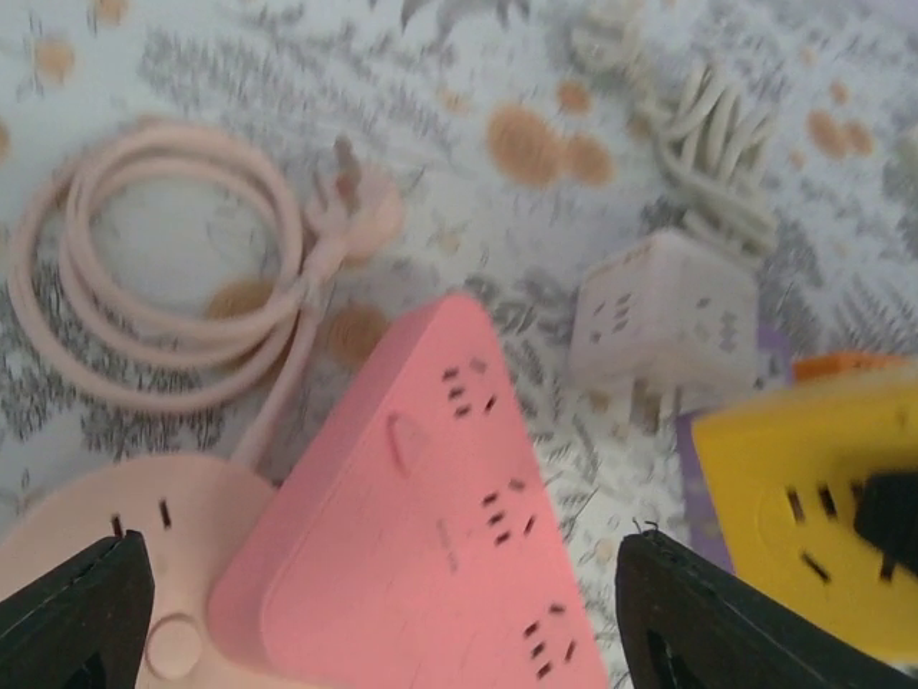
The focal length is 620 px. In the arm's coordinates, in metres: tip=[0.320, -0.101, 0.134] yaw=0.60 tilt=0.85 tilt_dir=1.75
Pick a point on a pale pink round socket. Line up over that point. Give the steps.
Pale pink round socket: pixel (211, 526)
Going straight down, the gripper lands at: (268, 562)
Offset right in the picture ~ -0.011 m
Offset up in the picture ~ 0.009 m
Picture right, in the arm's axes = (cos(yaw), sin(yaw)) = (cos(0.60), sin(0.60)) = (0.825, 0.565)
Picture up, in the arm's axes = (-sin(yaw), cos(yaw)) = (-0.565, 0.825)
Move = offset right * picture right + offset up * picture up = -0.011 * (0.825, 0.565) + 0.009 * (-0.565, 0.825) = (-0.014, 0.001) m
Target = tip + move = (0.320, -0.101) + (-0.014, 0.001) = (0.306, -0.100) m
Length of the move = sqrt((-0.014)**2 + 0.001**2) = 0.014 m
Already lined up (within 0.02 m)? 0.014 < 0.02, so yes
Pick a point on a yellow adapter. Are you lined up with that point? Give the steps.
Yellow adapter: pixel (851, 503)
Going straight down, the gripper lands at: (268, 562)
Offset right in the picture ~ 0.107 m
Offset up in the picture ~ 0.011 m
Picture right, in the arm's axes = (cos(yaw), sin(yaw)) = (cos(0.60), sin(0.60)) = (0.825, 0.565)
Picture up, in the arm's axes = (-sin(yaw), cos(yaw)) = (-0.565, 0.825)
Move = offset right * picture right + offset up * picture up = 0.107 * (0.825, 0.565) + 0.011 * (-0.565, 0.825) = (0.082, 0.070) m
Target = tip + move = (0.320, -0.101) + (0.082, 0.070) = (0.402, -0.031) m
Length of the move = sqrt(0.082**2 + 0.070**2) = 0.108 m
Lined up (within 0.02 m)? 0.108 >= 0.02, so no
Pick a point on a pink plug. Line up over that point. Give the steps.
Pink plug: pixel (362, 216)
Going straight down, the gripper lands at: (268, 562)
Offset right in the picture ~ 0.036 m
Offset up in the picture ~ 0.118 m
Picture right, in the arm's axes = (cos(yaw), sin(yaw)) = (cos(0.60), sin(0.60)) = (0.825, 0.565)
Picture up, in the arm's axes = (-sin(yaw), cos(yaw)) = (-0.565, 0.825)
Move = offset right * picture right + offset up * picture up = 0.036 * (0.825, 0.565) + 0.118 * (-0.565, 0.825) = (-0.037, 0.118) m
Target = tip + move = (0.320, -0.101) + (-0.037, 0.118) = (0.283, 0.017) m
Length of the move = sqrt((-0.037)**2 + 0.118**2) = 0.124 m
Already lined up (within 0.02 m)? 0.124 >= 0.02, so no
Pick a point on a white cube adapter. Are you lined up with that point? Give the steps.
White cube adapter: pixel (664, 307)
Going straight down, the gripper lands at: (268, 562)
Offset right in the picture ~ 0.153 m
Offset up in the picture ~ 0.091 m
Picture right, in the arm's axes = (cos(yaw), sin(yaw)) = (cos(0.60), sin(0.60)) = (0.825, 0.565)
Picture up, in the arm's axes = (-sin(yaw), cos(yaw)) = (-0.565, 0.825)
Move = offset right * picture right + offset up * picture up = 0.153 * (0.825, 0.565) + 0.091 * (-0.565, 0.825) = (0.075, 0.162) m
Target = tip + move = (0.320, -0.101) + (0.075, 0.162) = (0.395, 0.061) m
Length of the move = sqrt(0.075**2 + 0.162**2) = 0.179 m
Lined up (within 0.02 m)? 0.179 >= 0.02, so no
